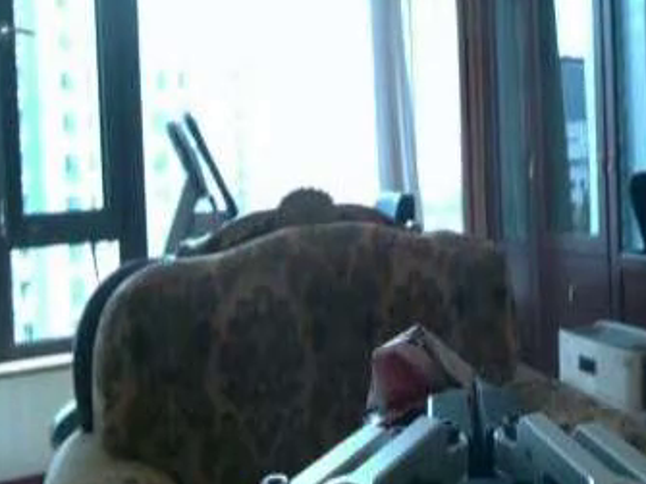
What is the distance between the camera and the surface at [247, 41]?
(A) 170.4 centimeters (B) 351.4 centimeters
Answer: B
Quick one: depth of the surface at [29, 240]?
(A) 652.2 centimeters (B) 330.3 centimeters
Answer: B
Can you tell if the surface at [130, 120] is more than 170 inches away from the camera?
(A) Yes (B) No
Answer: B
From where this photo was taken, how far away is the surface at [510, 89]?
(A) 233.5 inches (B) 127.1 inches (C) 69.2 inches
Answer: B
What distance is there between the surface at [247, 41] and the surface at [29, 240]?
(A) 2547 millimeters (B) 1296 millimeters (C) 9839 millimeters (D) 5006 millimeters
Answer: B
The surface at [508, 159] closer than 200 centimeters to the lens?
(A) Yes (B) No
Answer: B
